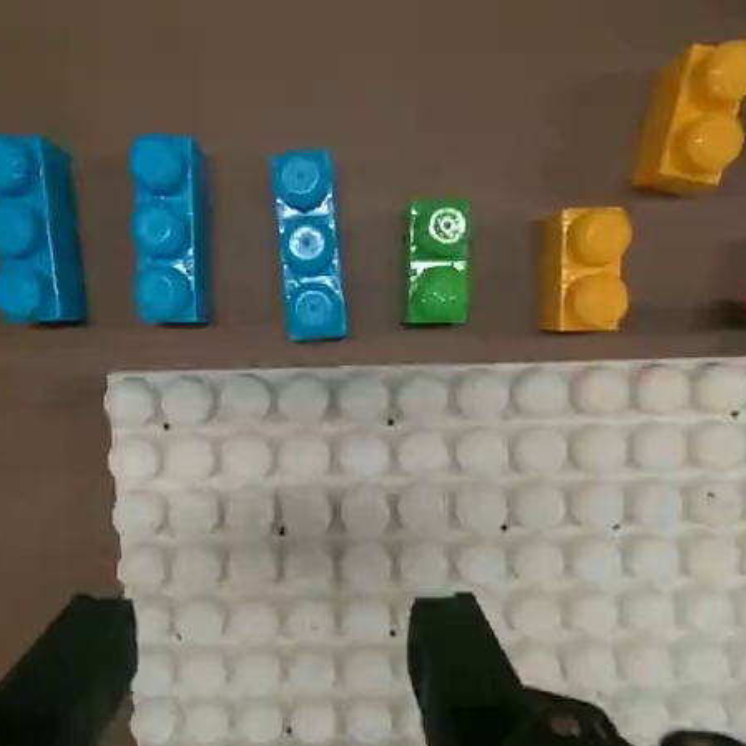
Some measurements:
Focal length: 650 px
Q: Splitting the image down the middle and listing items per half, on which half's list, left or right, does the white baseplate not appear?
A: Left.
Q: If the blue block located at (x=30, y=225) slides left in the image, does the sideways gap between it and the white baseplate get smaller?
A: No.
Q: Looking through the back of a transparency of this image, is the green block located at (x=439, y=223) on the left or right of the blue block located at (x=30, y=225)?
A: Left.
Q: If something is placed just left of the green block located at (x=439, y=223) in the picture, is it on the side of the green block located at (x=439, y=223) that faces the blue brick located at (x=166, y=165)?
A: Yes.
